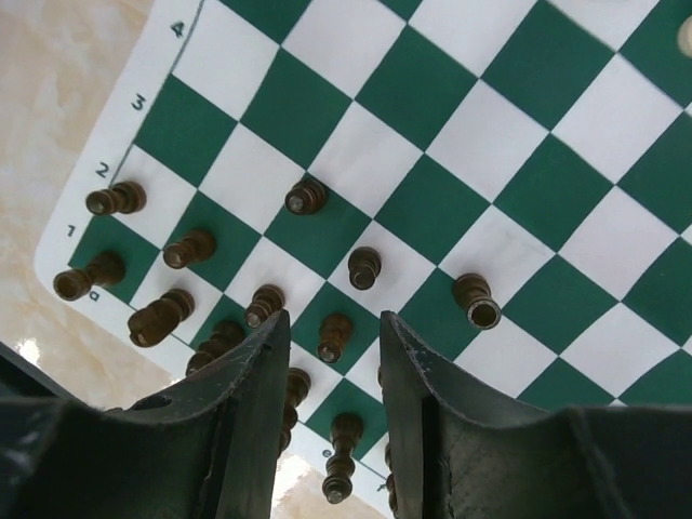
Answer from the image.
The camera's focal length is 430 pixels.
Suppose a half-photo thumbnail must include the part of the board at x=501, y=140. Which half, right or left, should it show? right
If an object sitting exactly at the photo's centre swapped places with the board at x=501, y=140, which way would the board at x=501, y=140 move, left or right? left
